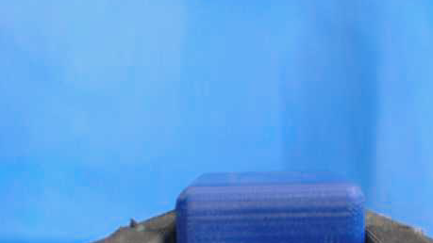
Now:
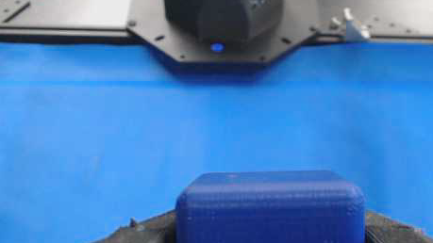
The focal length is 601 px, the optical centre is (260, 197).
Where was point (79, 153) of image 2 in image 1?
[43, 41]
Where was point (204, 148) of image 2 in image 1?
[183, 43]
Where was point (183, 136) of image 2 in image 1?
[160, 27]
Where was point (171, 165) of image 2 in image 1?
[145, 61]
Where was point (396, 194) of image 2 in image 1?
[388, 112]
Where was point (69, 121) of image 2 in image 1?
[32, 1]
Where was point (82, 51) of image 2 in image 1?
out of view
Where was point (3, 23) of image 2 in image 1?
out of view
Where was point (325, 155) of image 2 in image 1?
[316, 61]
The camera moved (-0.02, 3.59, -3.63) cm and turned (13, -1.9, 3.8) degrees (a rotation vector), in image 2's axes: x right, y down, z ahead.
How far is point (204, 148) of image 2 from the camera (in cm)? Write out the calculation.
In image 1: (183, 43)
Lens distortion: small
With the camera's turn undone = (183, 43) rotated by (-13, 1.9, -3.8) degrees = (200, 187)
Parallax in y = 187 - 148 = 39 px
Pixels from centre = 187 - 197 = -10 px
Depth = (focal length * move down - pixels from centre * move ahead) / parallax = (601 * 3.59 - (-10) * (-3.63)) / 39 = (2157.59 - 36.3) / 39 = 2121.29 / 39 = 54.4 cm
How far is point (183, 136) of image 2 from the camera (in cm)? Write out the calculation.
In image 1: (160, 27)
Lens distortion: small
With the camera's turn undone = (160, 27) rotated by (-13, 1.9, -3.8) degrees = (177, 174)
Parallax in y = 174 - 136 = 38 px
Pixels from centre = 174 - 197 = -23 px
Depth = (focal length * move down - pixels from centre * move ahead) / parallax = (601 * 3.59 - (-23) * (-3.63)) / 38 = (2157.59 - 83.49) / 38 = 2074.1 / 38 = 54.6 cm
